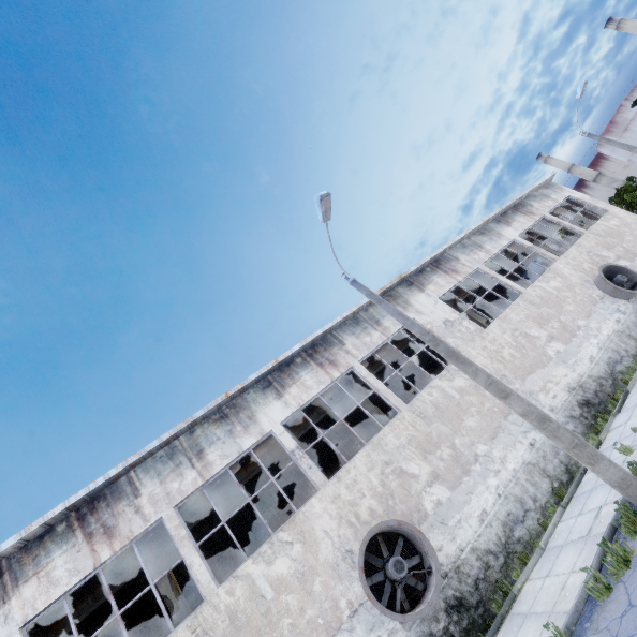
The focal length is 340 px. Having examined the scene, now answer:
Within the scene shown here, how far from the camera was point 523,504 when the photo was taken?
36.0 feet

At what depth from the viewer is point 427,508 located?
1082cm

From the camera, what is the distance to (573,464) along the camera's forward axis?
1182cm

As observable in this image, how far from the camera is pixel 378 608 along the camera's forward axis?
8.74 meters

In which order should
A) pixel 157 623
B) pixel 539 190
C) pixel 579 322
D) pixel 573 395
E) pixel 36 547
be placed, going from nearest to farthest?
1. pixel 36 547
2. pixel 573 395
3. pixel 579 322
4. pixel 157 623
5. pixel 539 190

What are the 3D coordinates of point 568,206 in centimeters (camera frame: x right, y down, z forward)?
(1857, -830, 2515)

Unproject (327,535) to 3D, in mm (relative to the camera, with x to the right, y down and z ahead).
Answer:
(272, 6448, 10286)

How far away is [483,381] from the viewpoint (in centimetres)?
873

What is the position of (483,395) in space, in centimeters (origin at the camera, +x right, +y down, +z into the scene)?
(648, 302, 1350)

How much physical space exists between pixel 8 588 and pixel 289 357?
10.2 m

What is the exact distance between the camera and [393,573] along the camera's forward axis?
30.3ft

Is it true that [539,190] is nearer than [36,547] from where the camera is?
No

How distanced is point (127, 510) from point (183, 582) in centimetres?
1672

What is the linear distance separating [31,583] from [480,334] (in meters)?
17.5

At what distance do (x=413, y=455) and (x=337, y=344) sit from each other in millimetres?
5282

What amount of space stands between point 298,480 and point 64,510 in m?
19.4

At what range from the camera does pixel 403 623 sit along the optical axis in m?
9.06

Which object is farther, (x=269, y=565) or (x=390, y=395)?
(x=390, y=395)

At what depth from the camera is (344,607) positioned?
30.3 feet

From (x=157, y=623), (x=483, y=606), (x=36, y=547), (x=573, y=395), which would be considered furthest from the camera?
(x=157, y=623)

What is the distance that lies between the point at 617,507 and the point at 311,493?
68.0 ft

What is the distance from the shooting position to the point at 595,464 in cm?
741
